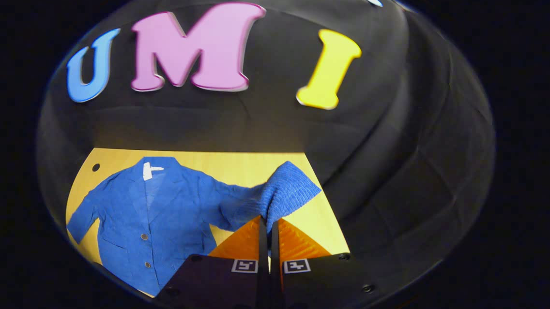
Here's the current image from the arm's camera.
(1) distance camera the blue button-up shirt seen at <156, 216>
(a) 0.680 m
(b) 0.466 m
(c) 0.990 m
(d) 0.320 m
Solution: d
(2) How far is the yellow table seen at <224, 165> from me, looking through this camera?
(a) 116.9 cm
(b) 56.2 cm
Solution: b
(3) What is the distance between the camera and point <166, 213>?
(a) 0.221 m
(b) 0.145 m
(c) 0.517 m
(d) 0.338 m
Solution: d
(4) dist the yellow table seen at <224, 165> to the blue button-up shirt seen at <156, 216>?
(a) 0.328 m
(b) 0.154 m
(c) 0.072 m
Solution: a
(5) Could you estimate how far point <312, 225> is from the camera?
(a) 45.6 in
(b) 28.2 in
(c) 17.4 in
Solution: c
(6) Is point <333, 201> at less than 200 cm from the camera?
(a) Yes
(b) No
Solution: a
